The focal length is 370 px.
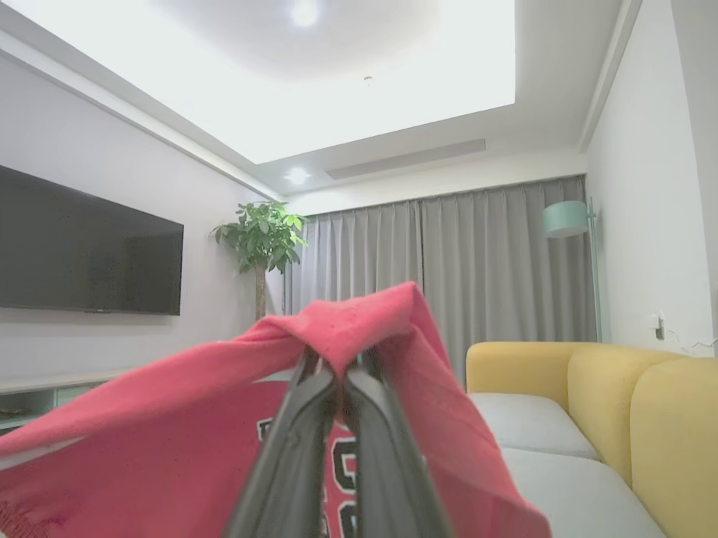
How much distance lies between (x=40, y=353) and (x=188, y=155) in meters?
1.86

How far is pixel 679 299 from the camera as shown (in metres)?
1.54

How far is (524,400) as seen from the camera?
2028 millimetres

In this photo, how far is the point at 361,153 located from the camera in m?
3.40

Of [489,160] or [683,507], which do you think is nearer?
[683,507]

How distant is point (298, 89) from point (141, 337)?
6.583ft

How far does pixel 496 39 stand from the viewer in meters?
2.11

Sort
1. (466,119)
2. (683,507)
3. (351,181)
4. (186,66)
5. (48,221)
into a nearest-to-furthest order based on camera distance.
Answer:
(683,507), (48,221), (186,66), (466,119), (351,181)

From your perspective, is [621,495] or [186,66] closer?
[621,495]

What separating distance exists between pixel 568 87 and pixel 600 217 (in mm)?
949

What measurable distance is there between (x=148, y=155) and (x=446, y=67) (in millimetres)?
2138

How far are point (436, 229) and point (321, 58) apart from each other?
192.5 centimetres

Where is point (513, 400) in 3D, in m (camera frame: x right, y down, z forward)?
(0.848, 0.728, 2.016)

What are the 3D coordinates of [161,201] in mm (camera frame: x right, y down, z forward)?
(-1497, -514, 2751)

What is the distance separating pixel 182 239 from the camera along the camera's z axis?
280.6 cm

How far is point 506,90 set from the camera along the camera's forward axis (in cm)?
253.8

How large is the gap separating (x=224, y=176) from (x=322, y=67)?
155.2 centimetres

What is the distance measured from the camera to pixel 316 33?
6.808 feet

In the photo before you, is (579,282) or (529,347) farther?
(579,282)

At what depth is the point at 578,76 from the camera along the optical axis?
2465 mm

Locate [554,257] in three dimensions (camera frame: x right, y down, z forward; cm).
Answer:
(168.2, -9.4, 327.9)

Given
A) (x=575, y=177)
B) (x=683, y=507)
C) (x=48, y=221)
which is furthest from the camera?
(x=575, y=177)

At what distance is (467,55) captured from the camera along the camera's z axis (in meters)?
2.23
